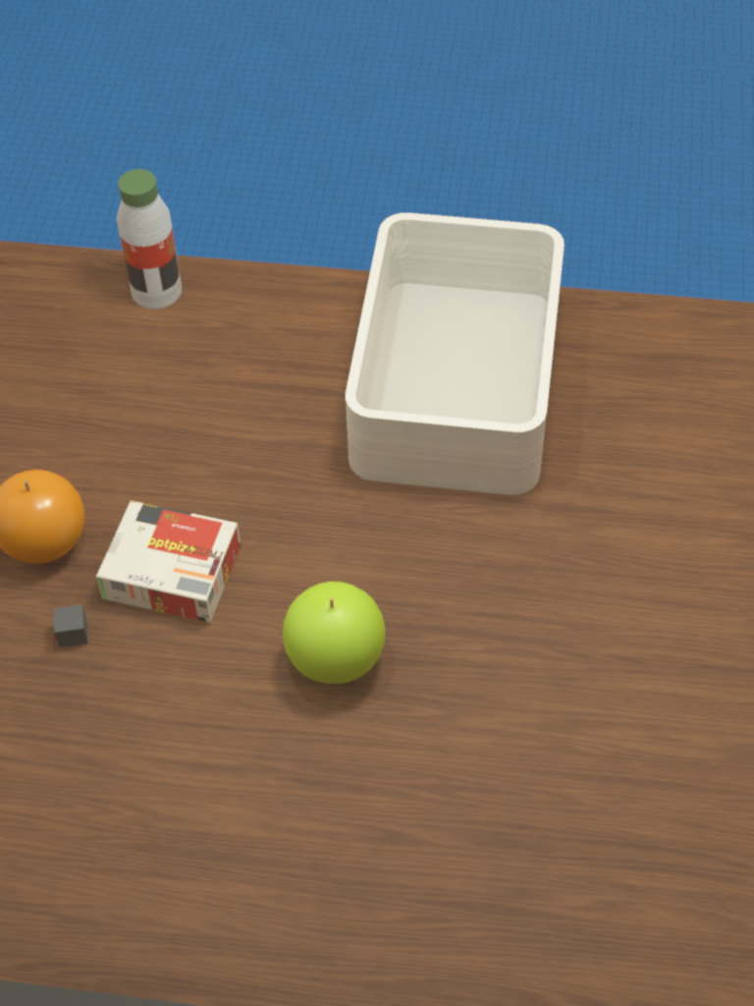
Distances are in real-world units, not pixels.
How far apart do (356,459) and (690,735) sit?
0.325 meters

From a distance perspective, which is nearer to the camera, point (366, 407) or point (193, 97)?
point (366, 407)

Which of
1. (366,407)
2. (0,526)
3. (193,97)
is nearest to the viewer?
(0,526)

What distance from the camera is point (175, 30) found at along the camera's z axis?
9.989 ft

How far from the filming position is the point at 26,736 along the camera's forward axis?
1105mm

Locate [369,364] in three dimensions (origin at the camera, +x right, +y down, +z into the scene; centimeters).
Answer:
(-0.6, -10.9, 126.0)

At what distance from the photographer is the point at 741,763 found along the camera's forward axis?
1083 mm

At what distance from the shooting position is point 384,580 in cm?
117.8

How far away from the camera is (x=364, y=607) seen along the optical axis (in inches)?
43.03

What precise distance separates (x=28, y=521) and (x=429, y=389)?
13.38 inches

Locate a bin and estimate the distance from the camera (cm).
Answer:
(455, 354), 130.7 cm

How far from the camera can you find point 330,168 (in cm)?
280.4

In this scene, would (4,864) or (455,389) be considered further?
(455,389)

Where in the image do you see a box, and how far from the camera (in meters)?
[169,561], 1.155 meters

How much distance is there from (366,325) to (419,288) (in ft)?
0.458

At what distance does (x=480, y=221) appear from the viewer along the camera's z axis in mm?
1295

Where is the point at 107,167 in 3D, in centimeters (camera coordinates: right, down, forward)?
(-47.5, -59.1, 281.6)

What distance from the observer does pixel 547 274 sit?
4.326ft

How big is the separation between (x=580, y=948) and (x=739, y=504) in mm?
378
